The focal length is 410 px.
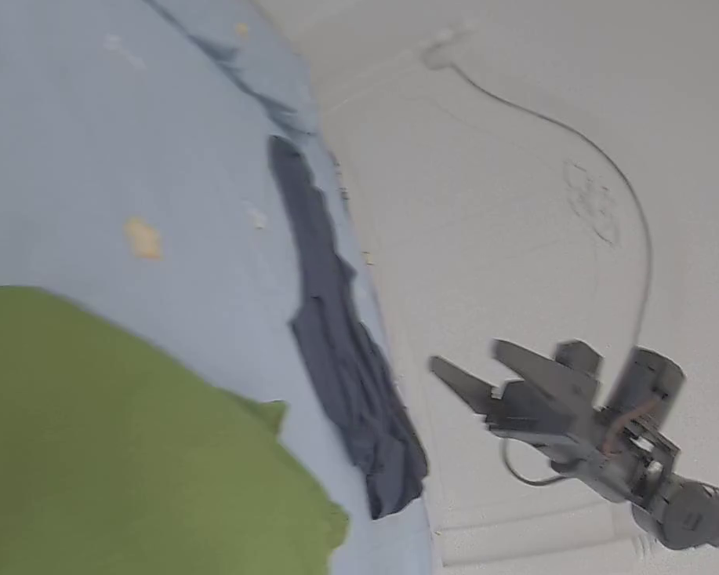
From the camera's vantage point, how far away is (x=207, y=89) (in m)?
0.532

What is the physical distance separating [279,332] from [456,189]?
2.587ft

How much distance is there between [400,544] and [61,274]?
1.965 feet

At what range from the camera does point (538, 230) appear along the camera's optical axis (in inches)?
38.24

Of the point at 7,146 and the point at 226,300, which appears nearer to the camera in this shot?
the point at 7,146

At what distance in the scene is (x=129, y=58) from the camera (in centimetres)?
36.7

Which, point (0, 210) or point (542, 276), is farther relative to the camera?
point (542, 276)

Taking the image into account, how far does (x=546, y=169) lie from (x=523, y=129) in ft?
0.422

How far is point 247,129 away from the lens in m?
0.616

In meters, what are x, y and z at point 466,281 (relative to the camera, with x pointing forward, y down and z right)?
(0.983, -0.019, 0.243)

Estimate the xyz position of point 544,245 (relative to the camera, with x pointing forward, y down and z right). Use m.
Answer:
(0.954, -0.105, 0.414)

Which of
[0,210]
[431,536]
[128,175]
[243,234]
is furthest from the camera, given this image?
[431,536]

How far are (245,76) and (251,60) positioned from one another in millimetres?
32

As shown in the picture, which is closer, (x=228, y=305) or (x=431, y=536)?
(x=228, y=305)

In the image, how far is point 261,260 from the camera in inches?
17.74

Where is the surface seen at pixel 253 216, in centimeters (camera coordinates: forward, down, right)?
(48.5, -8.7, -12.0)

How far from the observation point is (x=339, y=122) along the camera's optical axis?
4.249ft

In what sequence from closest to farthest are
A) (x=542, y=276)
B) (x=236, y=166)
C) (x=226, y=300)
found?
(x=226, y=300) → (x=236, y=166) → (x=542, y=276)

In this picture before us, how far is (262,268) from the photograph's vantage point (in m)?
0.442

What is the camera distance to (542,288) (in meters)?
0.922

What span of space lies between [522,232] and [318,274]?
1.931 ft

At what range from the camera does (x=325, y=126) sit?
1311mm

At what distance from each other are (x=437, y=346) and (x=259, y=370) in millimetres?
662
